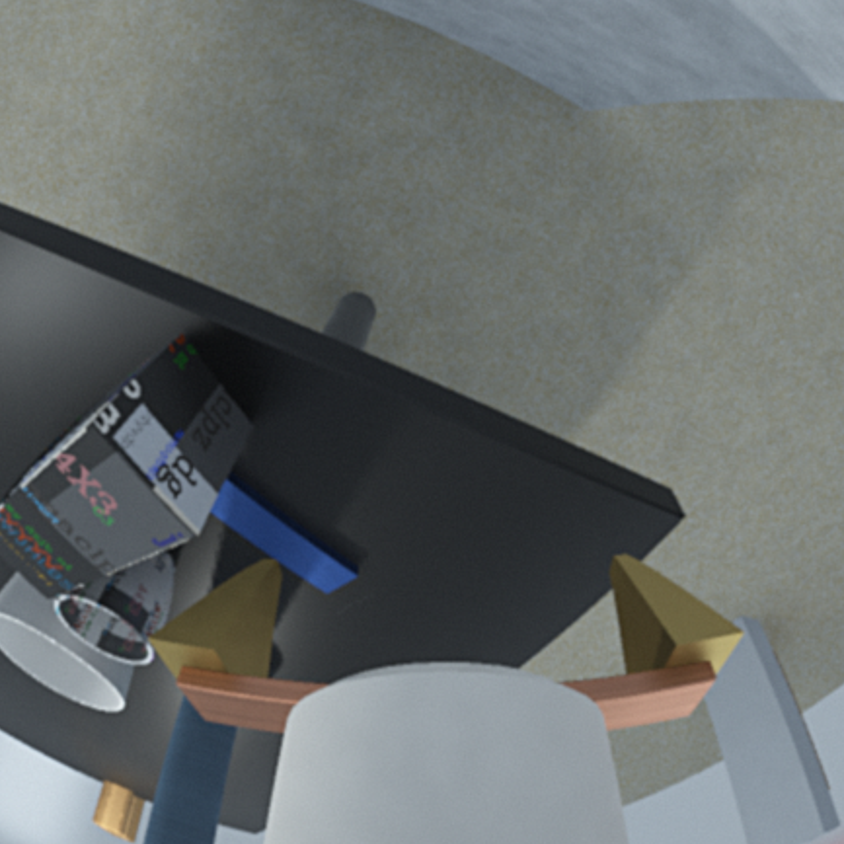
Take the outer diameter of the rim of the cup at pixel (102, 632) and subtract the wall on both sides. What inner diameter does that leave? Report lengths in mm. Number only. 66
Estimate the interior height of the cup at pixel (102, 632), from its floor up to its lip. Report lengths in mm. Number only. 65
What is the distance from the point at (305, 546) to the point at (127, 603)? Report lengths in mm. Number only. 115
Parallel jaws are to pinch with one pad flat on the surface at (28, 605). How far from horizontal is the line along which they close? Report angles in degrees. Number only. 6
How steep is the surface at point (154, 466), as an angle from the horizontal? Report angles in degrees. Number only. 90
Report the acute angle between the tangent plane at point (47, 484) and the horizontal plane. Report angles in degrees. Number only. 0
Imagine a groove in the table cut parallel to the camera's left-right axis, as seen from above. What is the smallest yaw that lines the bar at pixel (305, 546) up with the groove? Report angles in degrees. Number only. 48
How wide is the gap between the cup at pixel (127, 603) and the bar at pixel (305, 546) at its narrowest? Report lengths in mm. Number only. 65
